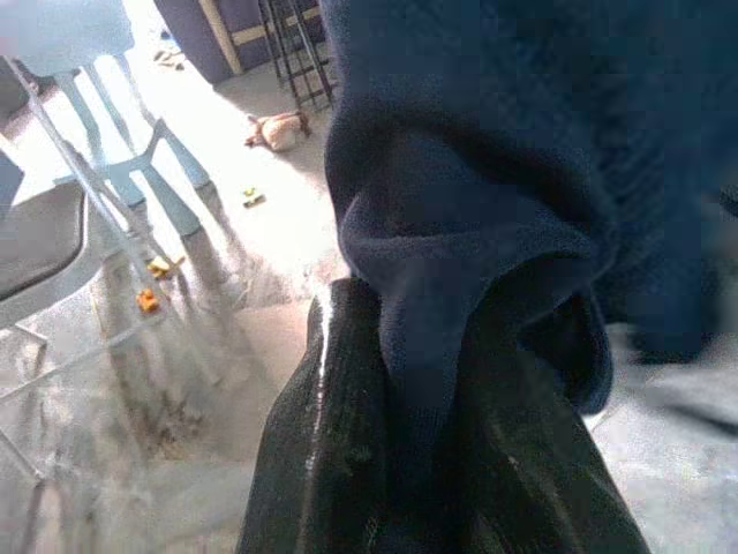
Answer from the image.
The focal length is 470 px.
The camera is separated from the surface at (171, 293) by 49 inches.
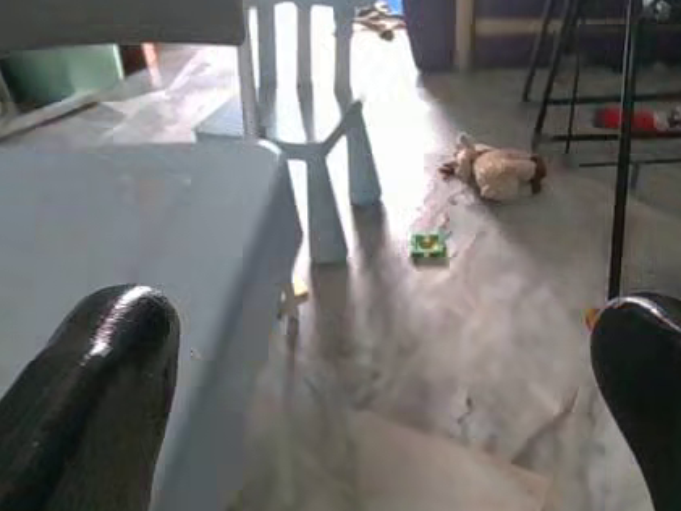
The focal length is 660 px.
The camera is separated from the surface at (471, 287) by 50 inches.
